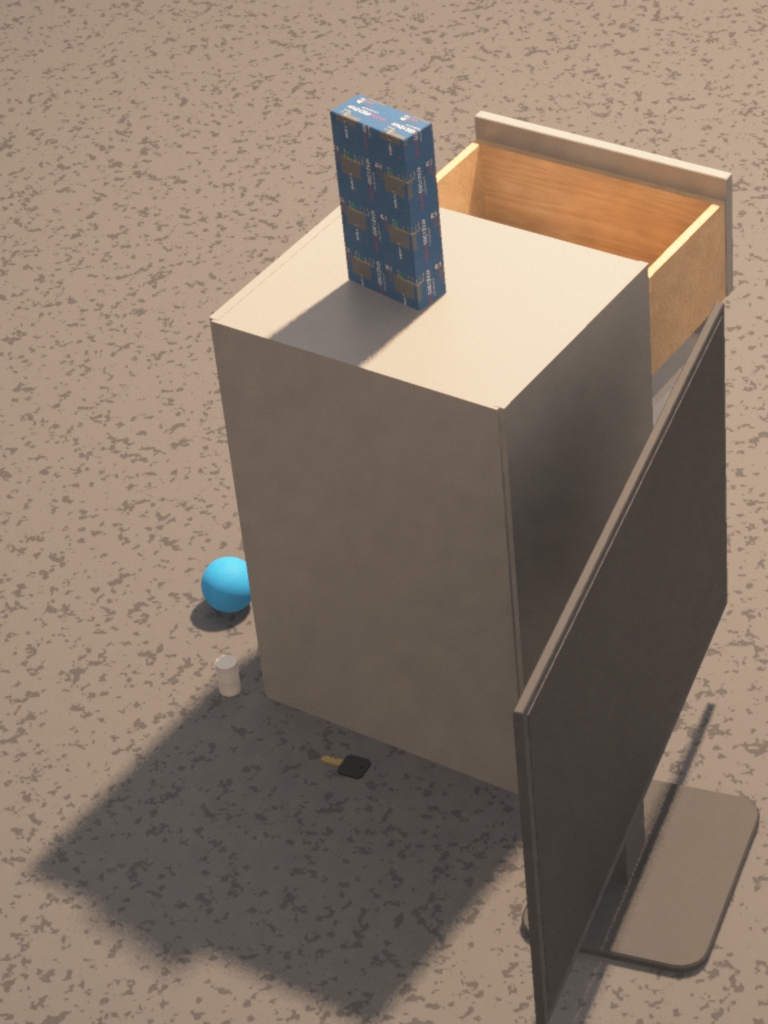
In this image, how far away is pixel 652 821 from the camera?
250.3 centimetres

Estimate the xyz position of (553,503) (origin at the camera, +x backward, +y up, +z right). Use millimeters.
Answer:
(-2415, 7, 149)

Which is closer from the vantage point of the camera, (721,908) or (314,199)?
(721,908)

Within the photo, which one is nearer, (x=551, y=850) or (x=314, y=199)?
(x=551, y=850)

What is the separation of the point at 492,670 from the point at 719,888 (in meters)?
0.280

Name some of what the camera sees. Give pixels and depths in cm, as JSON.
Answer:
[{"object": "cylinder", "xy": [228, 675], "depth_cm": 268.7}, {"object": "box", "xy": [389, 201], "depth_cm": 235.9}]

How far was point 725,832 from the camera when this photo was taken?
97.79 inches

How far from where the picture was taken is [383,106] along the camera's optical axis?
7.716ft

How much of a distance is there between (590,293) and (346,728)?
20.37 inches

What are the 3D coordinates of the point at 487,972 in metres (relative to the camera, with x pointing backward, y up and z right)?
(-2.388, -0.401, 0.090)

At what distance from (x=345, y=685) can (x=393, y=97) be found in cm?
123.3

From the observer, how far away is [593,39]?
3.699m

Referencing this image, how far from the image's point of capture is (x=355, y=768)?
2.602m

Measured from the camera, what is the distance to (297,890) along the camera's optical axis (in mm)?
2486

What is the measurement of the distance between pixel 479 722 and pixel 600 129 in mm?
1208

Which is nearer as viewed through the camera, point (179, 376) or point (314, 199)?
point (179, 376)

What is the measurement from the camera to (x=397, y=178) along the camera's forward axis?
2335 mm

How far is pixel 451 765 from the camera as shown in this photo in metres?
2.593
